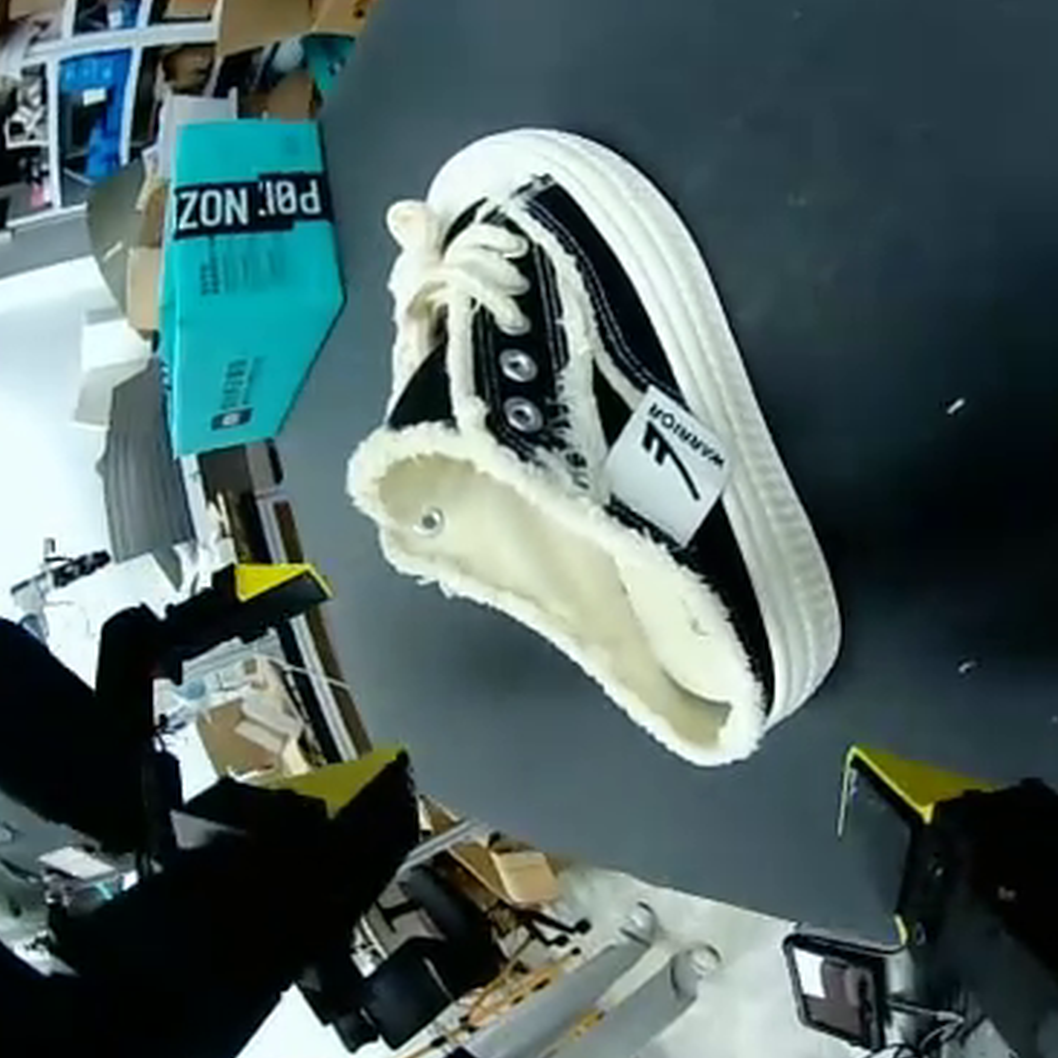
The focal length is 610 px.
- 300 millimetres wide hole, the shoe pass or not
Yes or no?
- yes
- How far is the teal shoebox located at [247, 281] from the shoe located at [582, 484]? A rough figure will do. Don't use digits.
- four hundred three millimetres
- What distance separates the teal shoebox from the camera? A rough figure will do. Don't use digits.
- three hundred eighty-two millimetres
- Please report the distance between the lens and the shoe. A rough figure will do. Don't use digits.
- one hundred fifty-nine millimetres
